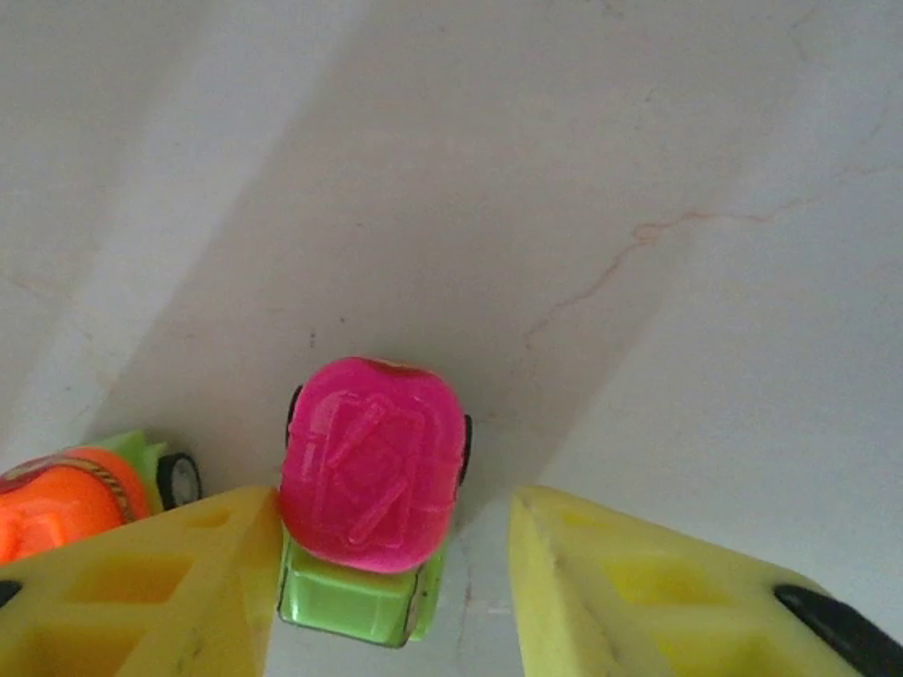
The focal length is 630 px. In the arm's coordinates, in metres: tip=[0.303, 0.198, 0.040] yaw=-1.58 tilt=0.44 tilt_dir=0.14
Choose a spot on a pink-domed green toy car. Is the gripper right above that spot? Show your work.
Pink-domed green toy car: at (365, 493)
Going straight down, the gripper lands at: (396, 517)
Gap right in the image ≈ -0.003 m
Gap up in the image ≈ 0.007 m
Image right, in the arm's axes = (cos(yaw), sin(yaw)) = (cos(-1.58), sin(-1.58)) = (-0.009, -1.000)
Image up, in the arm's axes = (-sin(yaw), cos(yaw)) = (1.000, -0.009)
Move = gap right · image right + gap up · image up = -0.003 · (-0.009, -1.000) + 0.007 · (1.000, -0.009) = (0.007, 0.003) m
New position = tip + move = (0.303, 0.198) + (0.007, 0.003) = (0.310, 0.201) m
Length of the move = √(0.007² + 0.003²) = 0.008 m
Lined up (within 0.02 m)? 0.008 < 0.02, so yes
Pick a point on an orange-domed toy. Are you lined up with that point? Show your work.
Orange-domed toy: at (47, 509)
Going straight down, the gripper lands at: (396, 517)
Gap right in the image ≈ -0.049 m
Gap up in the image ≈ 0.003 m
Image right, in the arm's axes = (cos(yaw), sin(yaw)) = (cos(-1.58), sin(-1.58)) = (-0.009, -1.000)
Image up, in the arm's axes = (-sin(yaw), cos(yaw)) = (1.000, -0.009)
Move = gap right · image right + gap up · image up = -0.049 · (-0.009, -1.000) + 0.003 · (1.000, -0.009) = (0.003, 0.049) m
New position = tip + move = (0.303, 0.198) + (0.003, 0.049) = (0.306, 0.247) m
Length of the move = √(0.003² + 0.049²) = 0.049 m
Lined up (within 0.02 m)? 0.049 ≥ 0.02, so no
